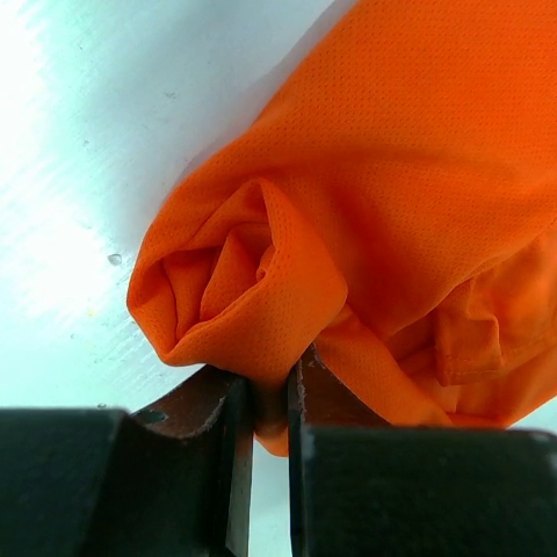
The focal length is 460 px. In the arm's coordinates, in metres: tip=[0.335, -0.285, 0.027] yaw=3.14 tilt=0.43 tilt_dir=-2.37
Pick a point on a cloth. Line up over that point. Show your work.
Cloth: pixel (440, 209)
Where the gripper would land: (264, 304)
Offset right in the picture ≈ 0.053 m
Offset up in the picture ≈ 0.038 m
Picture right, in the arm's axes = (cos(yaw), sin(yaw)) = (cos(3.14), sin(3.14)) = (-1.000, 0.002)
Picture up, in the arm's axes = (-sin(yaw), cos(yaw)) = (-0.002, -1.000)
Move = offset right · picture right + offset up · picture up = 0.053 · (-1.000, 0.002) + 0.038 · (-0.002, -1.000) = (-0.053, -0.038) m
Goal = tip + move = (0.335, -0.285) + (-0.053, -0.038) = (0.282, -0.323) m
Length of the move = √((-0.053)² + (-0.038)²) = 0.065 m
Lined up before the move (within 0.02 m)? 0.065 ≥ 0.02, so no
